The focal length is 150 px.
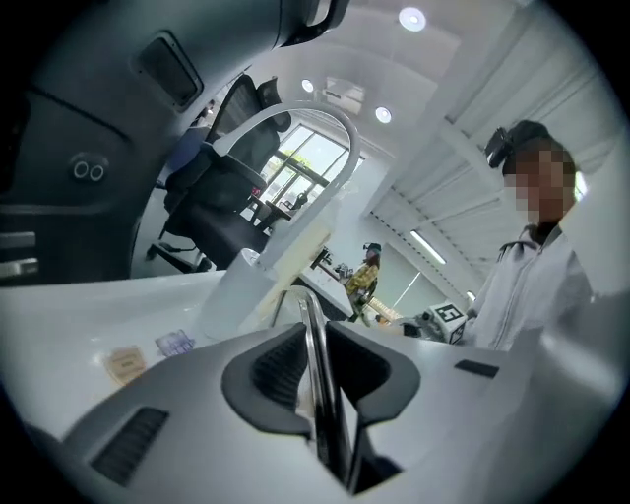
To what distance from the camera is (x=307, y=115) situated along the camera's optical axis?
4779mm

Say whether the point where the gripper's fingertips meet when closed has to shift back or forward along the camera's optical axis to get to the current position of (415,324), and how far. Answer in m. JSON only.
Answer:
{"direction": "forward", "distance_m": 0.168}

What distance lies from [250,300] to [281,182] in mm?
6176

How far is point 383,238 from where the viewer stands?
447.1 centimetres

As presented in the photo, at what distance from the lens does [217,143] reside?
18.7 centimetres

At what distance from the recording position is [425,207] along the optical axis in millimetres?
2580

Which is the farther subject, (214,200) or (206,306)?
(214,200)

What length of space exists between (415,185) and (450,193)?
2.179ft

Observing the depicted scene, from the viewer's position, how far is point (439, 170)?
5.396 feet

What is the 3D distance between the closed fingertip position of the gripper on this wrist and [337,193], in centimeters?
14.2

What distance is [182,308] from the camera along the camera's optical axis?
0.14m

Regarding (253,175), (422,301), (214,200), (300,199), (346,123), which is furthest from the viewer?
(422,301)

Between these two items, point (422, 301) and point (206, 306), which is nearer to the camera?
point (206, 306)

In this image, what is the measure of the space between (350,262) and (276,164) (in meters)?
4.84

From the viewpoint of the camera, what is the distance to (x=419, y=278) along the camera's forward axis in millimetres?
3827

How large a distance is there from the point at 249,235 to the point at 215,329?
0.57 metres

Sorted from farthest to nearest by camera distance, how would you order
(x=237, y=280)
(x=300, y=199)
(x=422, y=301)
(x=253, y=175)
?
1. (x=422, y=301)
2. (x=300, y=199)
3. (x=253, y=175)
4. (x=237, y=280)

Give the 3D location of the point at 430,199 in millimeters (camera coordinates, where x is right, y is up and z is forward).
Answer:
(2131, 952, 2283)

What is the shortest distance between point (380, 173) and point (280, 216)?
5.05m

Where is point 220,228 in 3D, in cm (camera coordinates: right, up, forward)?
(-31.4, 7.0, 43.1)

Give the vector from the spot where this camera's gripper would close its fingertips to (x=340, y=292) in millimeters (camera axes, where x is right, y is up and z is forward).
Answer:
(157, -244, 890)

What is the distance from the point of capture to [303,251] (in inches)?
9.66

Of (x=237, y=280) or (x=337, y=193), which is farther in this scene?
(x=337, y=193)

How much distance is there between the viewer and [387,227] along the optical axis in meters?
4.44

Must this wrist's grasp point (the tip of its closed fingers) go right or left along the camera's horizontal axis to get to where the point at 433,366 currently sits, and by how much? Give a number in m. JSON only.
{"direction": "right", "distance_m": 0.040}

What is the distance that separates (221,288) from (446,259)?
167.44 inches

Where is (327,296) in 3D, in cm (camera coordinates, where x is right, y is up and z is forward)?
(5.8, -24.8, 76.3)
